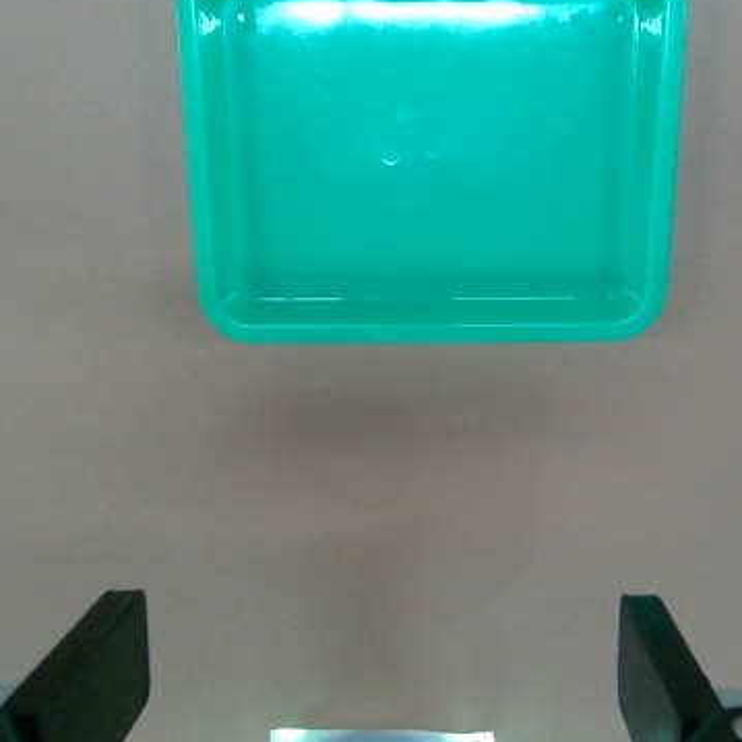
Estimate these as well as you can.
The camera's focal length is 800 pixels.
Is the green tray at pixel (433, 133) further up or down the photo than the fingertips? up
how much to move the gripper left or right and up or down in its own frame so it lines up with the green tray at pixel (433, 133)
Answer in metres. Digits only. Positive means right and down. (0.007, -0.150)
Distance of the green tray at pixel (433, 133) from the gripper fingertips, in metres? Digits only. 0.445
